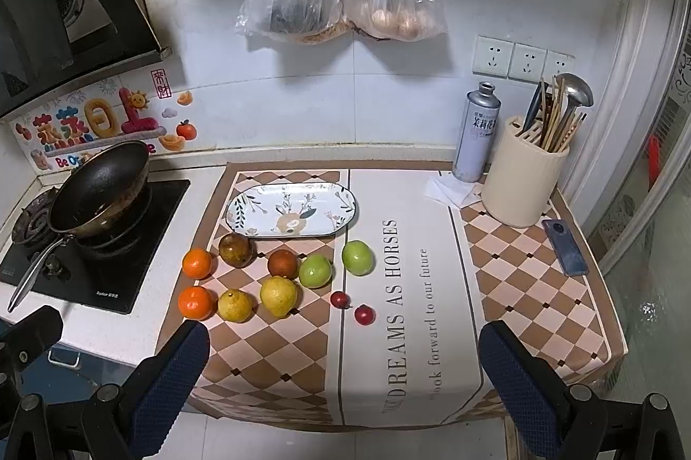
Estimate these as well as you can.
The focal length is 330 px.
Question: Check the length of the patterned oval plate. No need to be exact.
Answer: 11 inches.

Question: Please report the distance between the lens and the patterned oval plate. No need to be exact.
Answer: 27 inches.

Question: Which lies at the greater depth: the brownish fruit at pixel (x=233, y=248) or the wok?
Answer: The wok.

